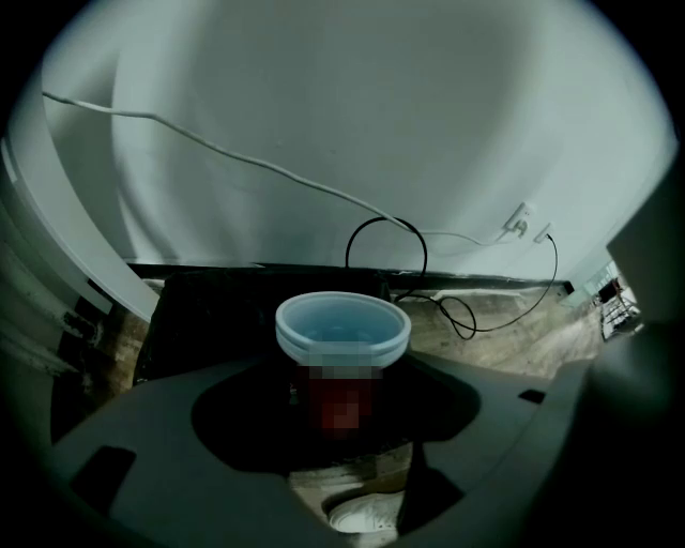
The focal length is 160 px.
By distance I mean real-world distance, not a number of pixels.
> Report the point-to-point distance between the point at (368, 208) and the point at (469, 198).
24.6 centimetres
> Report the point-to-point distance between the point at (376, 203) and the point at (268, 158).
20.3 centimetres
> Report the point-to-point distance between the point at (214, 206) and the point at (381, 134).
32.0 centimetres
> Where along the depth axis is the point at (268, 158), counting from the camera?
20.8 centimetres
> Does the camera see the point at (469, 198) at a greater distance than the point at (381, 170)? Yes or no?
Yes
